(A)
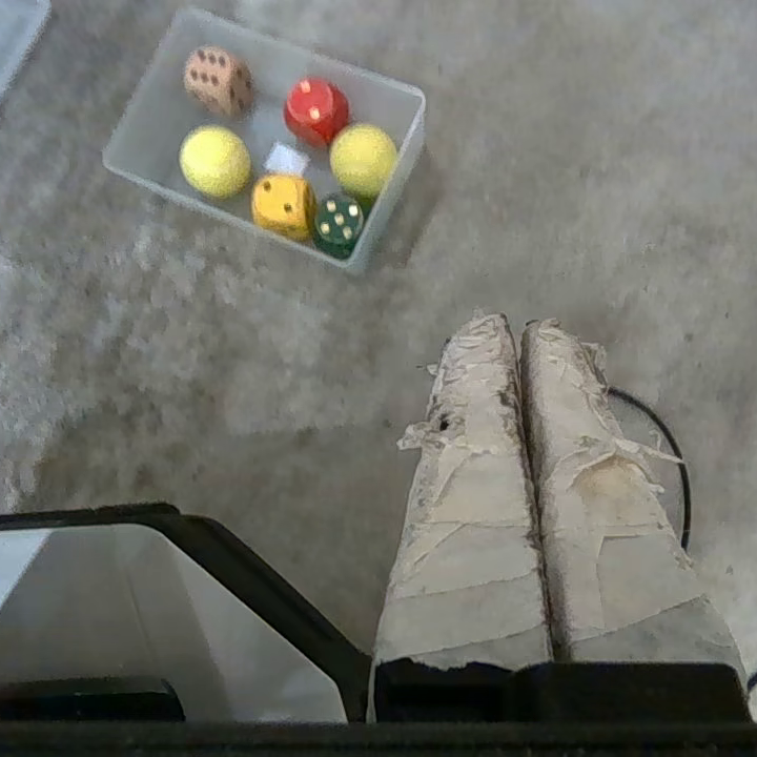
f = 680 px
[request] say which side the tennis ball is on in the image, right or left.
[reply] left
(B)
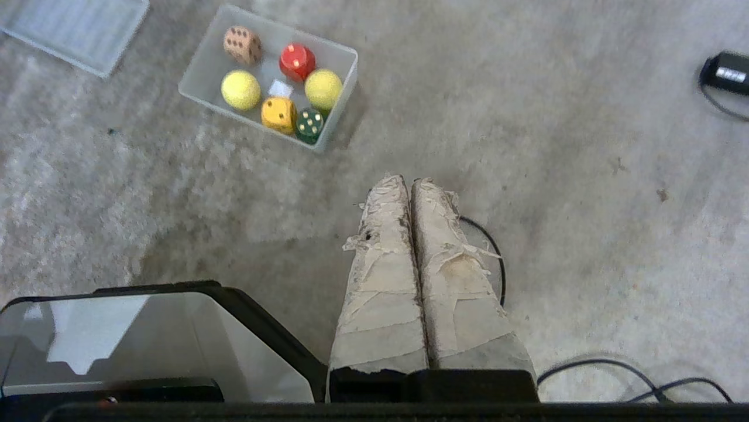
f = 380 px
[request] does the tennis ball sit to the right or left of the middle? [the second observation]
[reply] left
